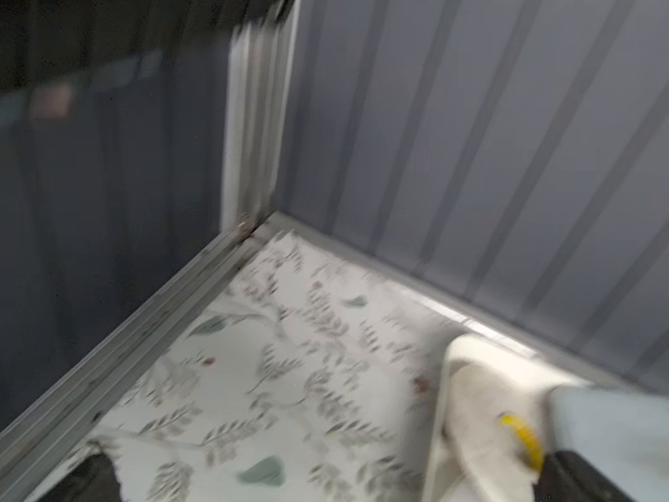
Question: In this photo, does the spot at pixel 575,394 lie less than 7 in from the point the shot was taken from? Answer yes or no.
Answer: No

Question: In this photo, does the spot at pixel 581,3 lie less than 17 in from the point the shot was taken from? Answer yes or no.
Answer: Yes

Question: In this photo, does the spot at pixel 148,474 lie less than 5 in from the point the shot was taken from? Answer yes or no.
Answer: No

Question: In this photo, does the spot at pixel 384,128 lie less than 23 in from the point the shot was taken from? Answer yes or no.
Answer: Yes

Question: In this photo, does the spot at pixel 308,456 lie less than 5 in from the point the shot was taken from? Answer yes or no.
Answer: No

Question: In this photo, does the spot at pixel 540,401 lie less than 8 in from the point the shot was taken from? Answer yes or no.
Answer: No

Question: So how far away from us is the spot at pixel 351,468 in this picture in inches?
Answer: Approximately 12.0 in

